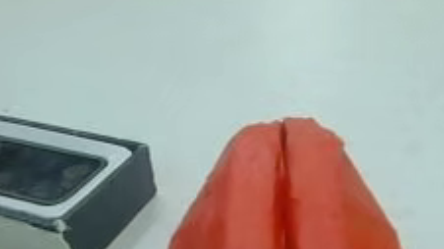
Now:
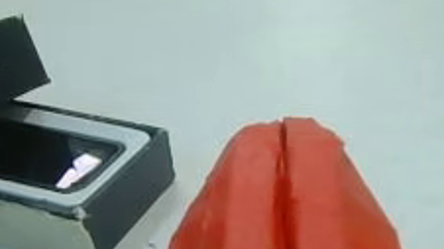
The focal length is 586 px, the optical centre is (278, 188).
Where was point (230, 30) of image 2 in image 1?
[216, 44]
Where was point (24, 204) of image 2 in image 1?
[7, 216]
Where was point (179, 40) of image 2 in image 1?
[165, 53]
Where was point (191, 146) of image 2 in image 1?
[174, 158]
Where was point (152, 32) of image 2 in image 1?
[138, 45]
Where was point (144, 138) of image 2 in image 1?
[125, 153]
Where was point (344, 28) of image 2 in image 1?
[328, 43]
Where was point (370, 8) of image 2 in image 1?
[353, 24]
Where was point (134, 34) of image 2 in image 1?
[121, 47]
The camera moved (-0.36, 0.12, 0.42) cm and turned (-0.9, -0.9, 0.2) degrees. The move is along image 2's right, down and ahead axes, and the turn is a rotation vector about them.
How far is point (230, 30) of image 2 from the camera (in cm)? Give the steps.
Match in image 1: (216, 44)
Lens distortion: small
With the camera's turn undone = (216, 44) rotated by (0.9, 0.9, -0.2) degrees = (225, 35)
Parallax in x = 225 - 230 = -5 px, too small to triangulate
Estimated depth ≈ 32.0 cm
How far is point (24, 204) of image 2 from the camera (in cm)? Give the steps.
Match in image 1: (7, 216)
Lens distortion: small
With the camera's turn undone = (7, 216) rotated by (0.9, 0.9, -0.2) degrees = (18, 208)
Parallax in x = 18 - 24 = -6 px, too small to triangulate
Estimated depth ≈ 17.1 cm
